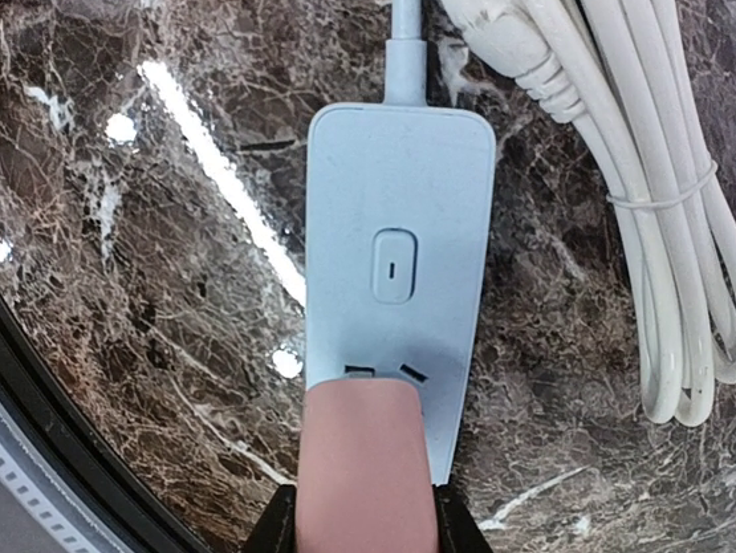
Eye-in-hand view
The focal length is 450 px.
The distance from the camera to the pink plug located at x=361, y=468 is 8.3 cm.
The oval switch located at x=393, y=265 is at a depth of 10.6 cm.
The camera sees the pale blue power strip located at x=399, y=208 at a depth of 10.3 cm.
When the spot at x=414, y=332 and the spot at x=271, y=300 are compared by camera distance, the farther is the spot at x=271, y=300.
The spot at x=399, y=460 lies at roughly 8.5 cm from the camera.
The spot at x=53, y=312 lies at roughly 15.8 cm from the camera.
